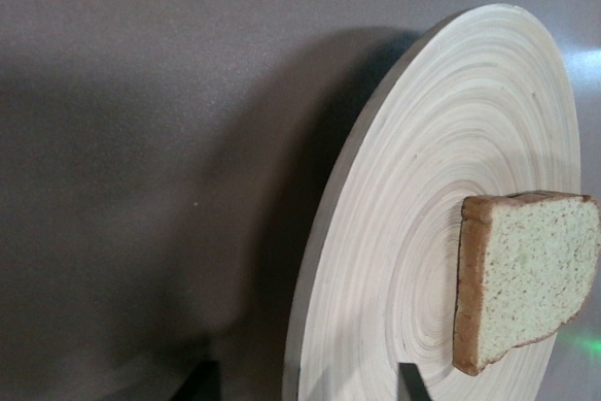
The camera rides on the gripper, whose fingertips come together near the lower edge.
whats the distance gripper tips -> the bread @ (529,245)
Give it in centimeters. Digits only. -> 18.5
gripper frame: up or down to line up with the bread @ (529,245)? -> up
